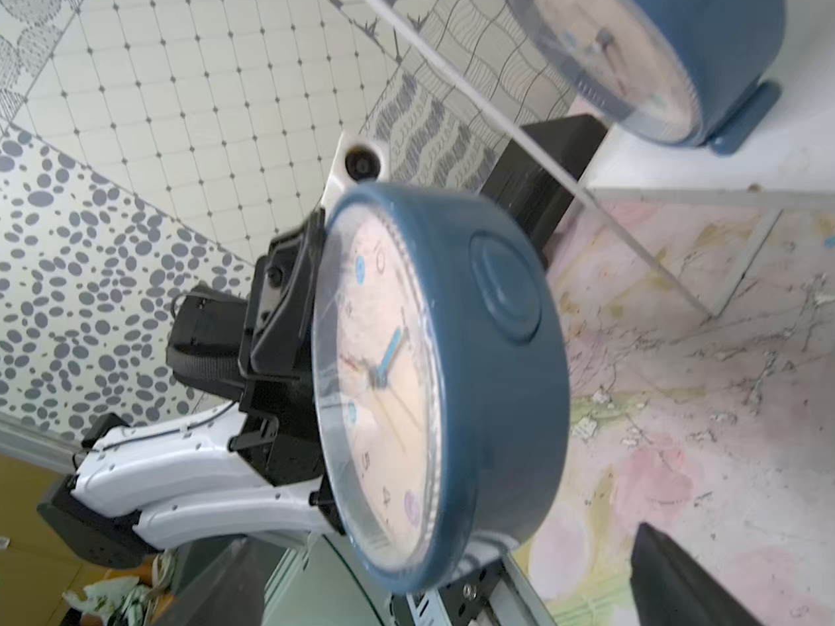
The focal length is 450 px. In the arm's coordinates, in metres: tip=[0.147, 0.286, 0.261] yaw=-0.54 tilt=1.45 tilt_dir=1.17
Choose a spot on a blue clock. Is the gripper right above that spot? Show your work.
Blue clock: pixel (438, 343)
Going straight down, the gripper lands: below the picture
Offset right in the picture ≈ 0.022 m
Offset up in the picture ≈ 0.031 m
Picture right, in the arm's axes = (cos(yaw), sin(yaw)) = (cos(-0.54), sin(-0.54)) = (0.858, -0.514)
Picture up, in the arm's axes = (-sin(yaw), cos(yaw)) = (0.514, 0.858)
Move = offset right × picture right + offset up × picture up = 0.022 × (0.858, -0.514) + 0.031 × (0.514, 0.858) = (0.035, 0.015) m
Goal = tip + move = (0.147, 0.286) + (0.035, 0.015) = (0.182, 0.301) m
Distance to move = √(0.035² + 0.015²) = 0.038 m
Lined up (within 0.02 m)? 0.038 ≥ 0.02, so no
